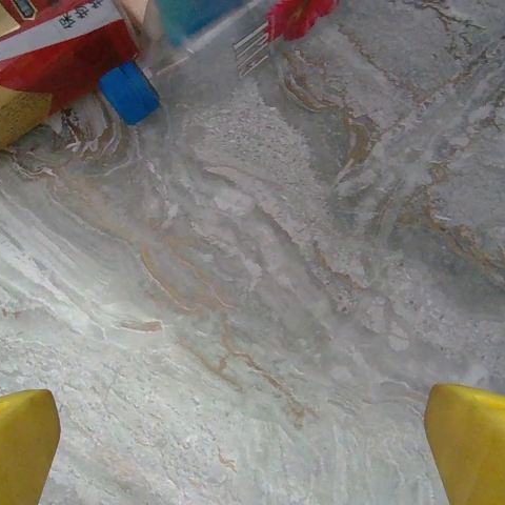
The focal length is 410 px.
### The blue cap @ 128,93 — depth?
22.4 cm

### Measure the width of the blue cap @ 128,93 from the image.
2.4 cm

